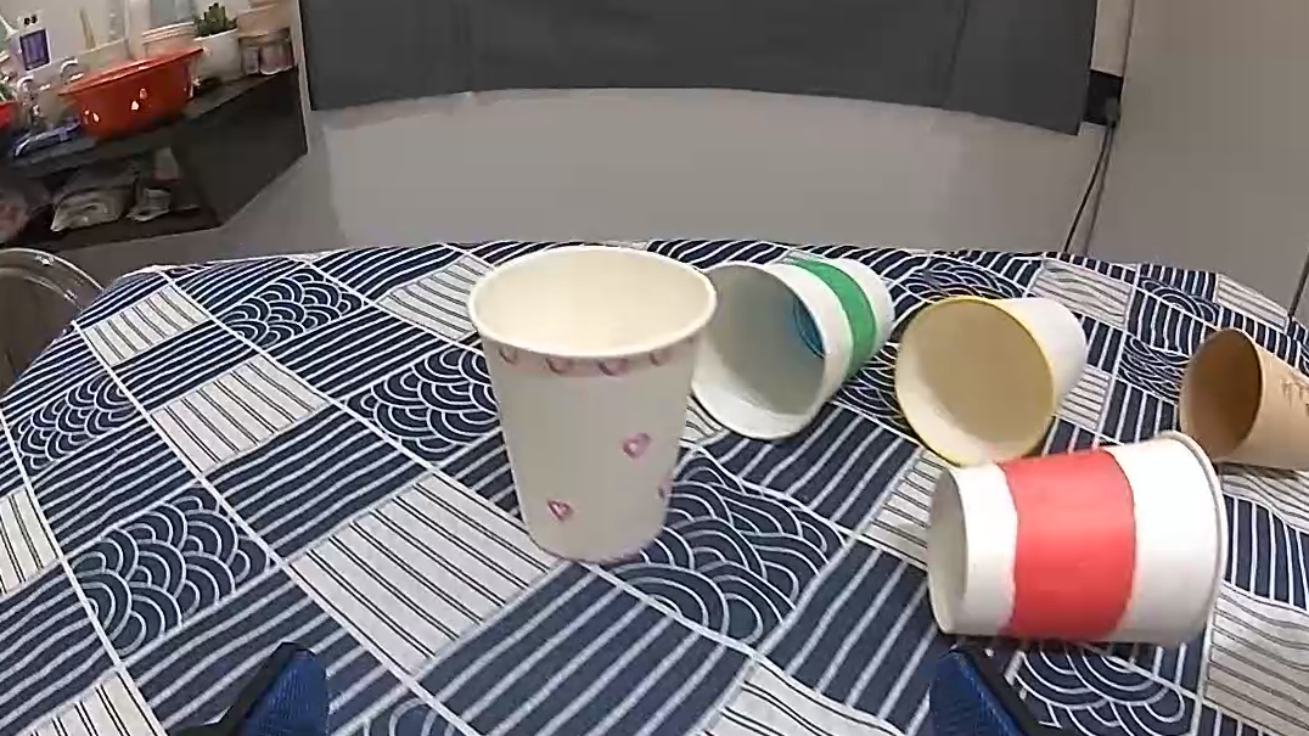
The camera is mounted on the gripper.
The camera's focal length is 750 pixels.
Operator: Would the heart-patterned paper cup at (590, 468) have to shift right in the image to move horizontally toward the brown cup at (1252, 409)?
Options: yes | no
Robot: yes
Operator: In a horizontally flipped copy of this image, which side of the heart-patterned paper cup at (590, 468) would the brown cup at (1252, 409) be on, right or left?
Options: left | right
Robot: left
